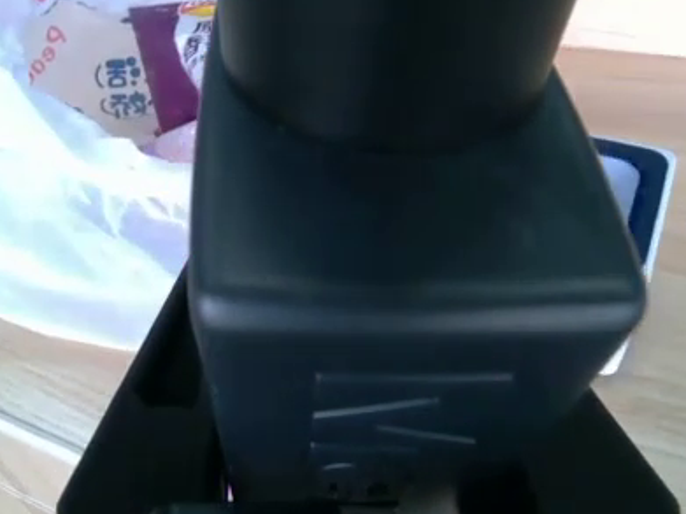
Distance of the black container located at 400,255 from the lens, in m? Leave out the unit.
0.052
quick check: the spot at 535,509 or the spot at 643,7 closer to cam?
spot at 535,509
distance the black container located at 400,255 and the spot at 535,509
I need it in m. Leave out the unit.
0.041
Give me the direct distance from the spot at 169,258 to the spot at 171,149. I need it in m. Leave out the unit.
0.069
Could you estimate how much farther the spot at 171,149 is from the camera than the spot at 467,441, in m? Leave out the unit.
0.236
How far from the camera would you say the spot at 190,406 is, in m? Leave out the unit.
0.080
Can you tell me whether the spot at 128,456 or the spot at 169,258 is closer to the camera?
spot at 128,456
